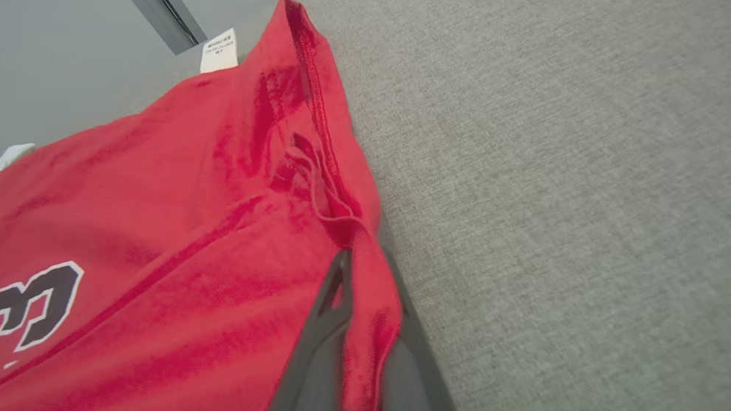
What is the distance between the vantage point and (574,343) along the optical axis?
0.091 meters

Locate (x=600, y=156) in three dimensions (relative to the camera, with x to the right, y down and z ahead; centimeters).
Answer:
(7.6, -1.6, 12.1)

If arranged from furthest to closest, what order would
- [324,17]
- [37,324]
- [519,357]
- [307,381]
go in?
1. [324,17]
2. [37,324]
3. [519,357]
4. [307,381]

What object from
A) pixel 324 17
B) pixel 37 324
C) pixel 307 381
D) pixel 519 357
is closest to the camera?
pixel 307 381

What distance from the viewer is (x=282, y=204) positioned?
0.131 m

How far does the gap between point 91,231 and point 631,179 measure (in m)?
0.209

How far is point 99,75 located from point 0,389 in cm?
64.9

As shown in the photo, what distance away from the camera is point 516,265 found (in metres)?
0.107

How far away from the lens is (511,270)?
10.6 centimetres

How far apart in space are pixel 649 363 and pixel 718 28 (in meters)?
0.132

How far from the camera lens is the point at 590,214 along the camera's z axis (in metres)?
0.110

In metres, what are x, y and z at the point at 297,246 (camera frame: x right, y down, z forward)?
(-0.022, 0.014, 0.119)

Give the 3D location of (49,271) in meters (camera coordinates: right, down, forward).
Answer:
(-0.142, 0.029, 0.156)

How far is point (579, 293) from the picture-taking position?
0.321ft

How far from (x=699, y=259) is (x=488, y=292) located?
0.054m

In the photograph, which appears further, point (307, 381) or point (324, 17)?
point (324, 17)

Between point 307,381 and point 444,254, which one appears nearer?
point 307,381

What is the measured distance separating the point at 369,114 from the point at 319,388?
129mm

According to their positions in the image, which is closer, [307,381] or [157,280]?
[307,381]

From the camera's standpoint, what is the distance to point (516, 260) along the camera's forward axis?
0.353 ft

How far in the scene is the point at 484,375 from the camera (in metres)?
0.092

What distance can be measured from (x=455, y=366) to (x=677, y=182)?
0.084 meters

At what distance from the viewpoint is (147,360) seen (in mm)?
109
